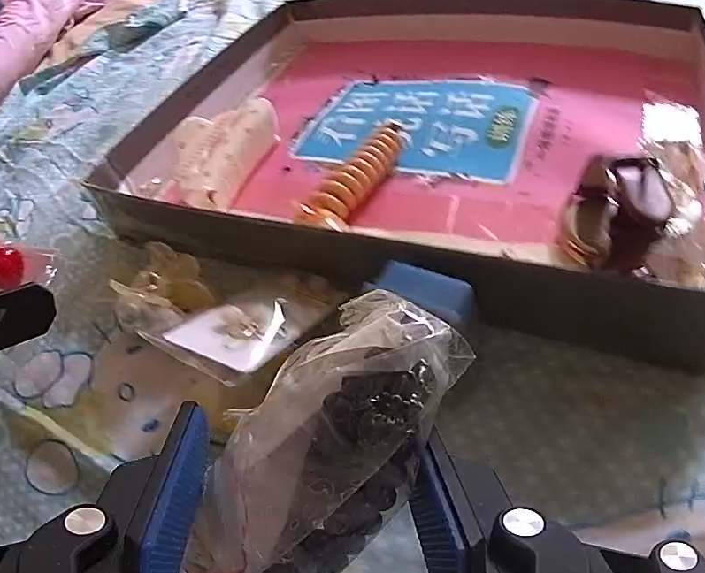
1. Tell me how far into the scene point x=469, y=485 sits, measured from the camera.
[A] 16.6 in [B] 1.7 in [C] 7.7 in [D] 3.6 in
D
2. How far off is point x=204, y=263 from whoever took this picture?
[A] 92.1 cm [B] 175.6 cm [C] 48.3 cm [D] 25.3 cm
D
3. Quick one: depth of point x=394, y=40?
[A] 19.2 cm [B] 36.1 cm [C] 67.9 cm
B
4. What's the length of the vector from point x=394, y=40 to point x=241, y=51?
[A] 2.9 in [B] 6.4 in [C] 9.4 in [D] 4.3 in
D
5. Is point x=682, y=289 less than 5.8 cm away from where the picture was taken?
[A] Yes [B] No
B
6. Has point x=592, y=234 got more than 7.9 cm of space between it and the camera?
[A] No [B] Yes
B
